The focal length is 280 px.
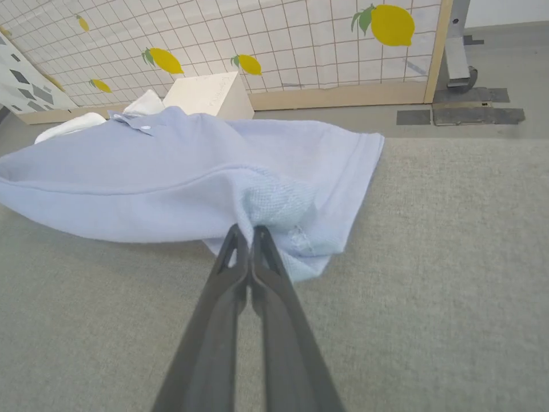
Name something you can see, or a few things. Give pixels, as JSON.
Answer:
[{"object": "garment", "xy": [147, 172]}]

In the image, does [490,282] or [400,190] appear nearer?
[490,282]

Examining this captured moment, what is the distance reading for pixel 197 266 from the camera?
0.709ft

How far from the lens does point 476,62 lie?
0.74 metres

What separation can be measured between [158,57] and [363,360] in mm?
900

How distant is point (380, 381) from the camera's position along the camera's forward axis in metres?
0.15

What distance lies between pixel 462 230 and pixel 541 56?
2.609ft

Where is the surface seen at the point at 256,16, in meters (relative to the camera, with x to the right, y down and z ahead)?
(-0.040, -0.428, 0.633)

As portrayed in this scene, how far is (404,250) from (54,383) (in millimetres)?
269

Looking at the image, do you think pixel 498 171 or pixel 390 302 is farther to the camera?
pixel 498 171

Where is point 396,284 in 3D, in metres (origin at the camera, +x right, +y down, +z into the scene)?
(0.073, 0.047, 0.181)

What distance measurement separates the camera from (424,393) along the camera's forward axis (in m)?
0.15

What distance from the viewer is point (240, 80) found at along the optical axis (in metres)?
0.79

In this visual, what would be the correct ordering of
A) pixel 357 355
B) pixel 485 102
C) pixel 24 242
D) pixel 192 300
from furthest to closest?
pixel 485 102 → pixel 24 242 → pixel 192 300 → pixel 357 355

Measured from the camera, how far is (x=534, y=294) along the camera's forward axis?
16.4 centimetres

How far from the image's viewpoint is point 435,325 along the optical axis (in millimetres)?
164

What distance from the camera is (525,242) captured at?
0.18 meters

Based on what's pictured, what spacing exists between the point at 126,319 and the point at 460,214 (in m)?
0.25
